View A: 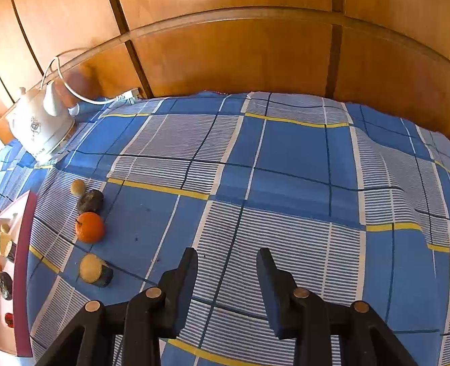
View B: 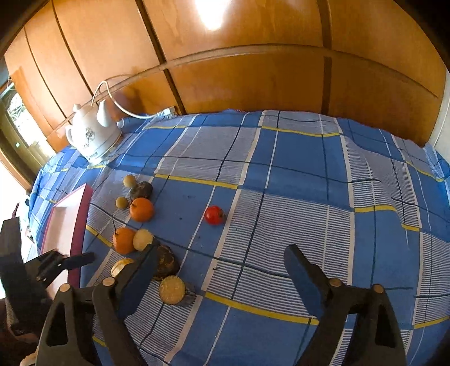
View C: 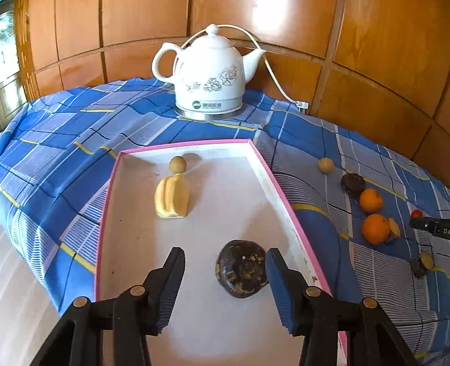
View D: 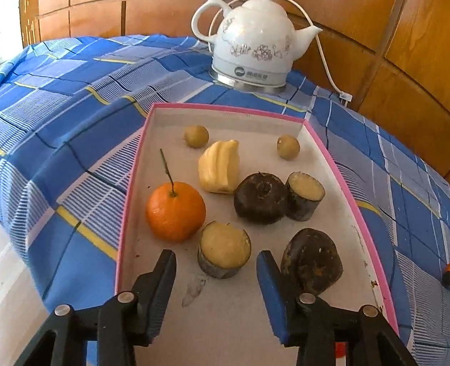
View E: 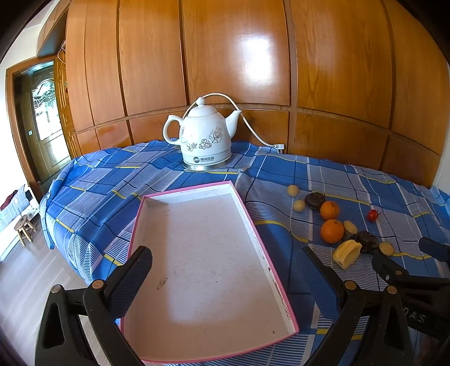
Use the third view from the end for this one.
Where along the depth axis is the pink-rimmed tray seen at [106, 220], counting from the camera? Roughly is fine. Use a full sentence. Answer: Relative to the camera, the pink-rimmed tray seen at [106, 220] sits at a depth of 17 centimetres.
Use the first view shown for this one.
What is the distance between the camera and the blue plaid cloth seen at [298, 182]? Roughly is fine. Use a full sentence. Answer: From where the picture was taken, the blue plaid cloth seen at [298, 182] is about 23 centimetres away.
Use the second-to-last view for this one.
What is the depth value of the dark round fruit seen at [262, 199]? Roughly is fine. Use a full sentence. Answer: From where the picture was taken, the dark round fruit seen at [262, 199] is about 16 centimetres away.
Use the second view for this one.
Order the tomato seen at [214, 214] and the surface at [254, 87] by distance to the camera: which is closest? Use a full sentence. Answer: The tomato seen at [214, 214] and the surface at [254, 87] differ in depth, and the closer of them is the tomato seen at [214, 214].
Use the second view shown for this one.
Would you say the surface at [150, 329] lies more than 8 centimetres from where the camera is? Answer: yes
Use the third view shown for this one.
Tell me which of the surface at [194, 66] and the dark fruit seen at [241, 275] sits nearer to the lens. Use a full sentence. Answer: When the surface at [194, 66] and the dark fruit seen at [241, 275] are compared by distance to the camera, the closer is the dark fruit seen at [241, 275].
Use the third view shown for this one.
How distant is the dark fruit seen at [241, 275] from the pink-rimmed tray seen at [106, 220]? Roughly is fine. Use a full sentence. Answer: The dark fruit seen at [241, 275] lies at a distance from the pink-rimmed tray seen at [106, 220] of about 14 centimetres.
